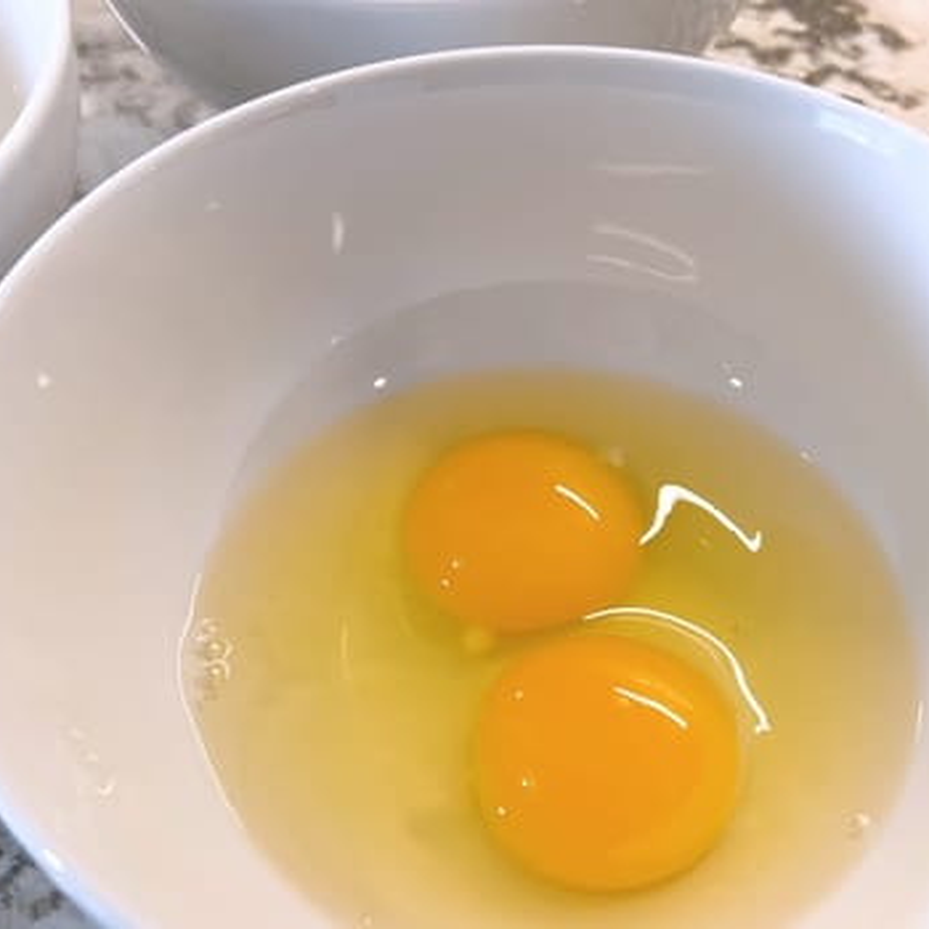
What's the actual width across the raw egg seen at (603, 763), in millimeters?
39 millimeters.
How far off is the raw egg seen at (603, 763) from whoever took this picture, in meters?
0.347 meters.
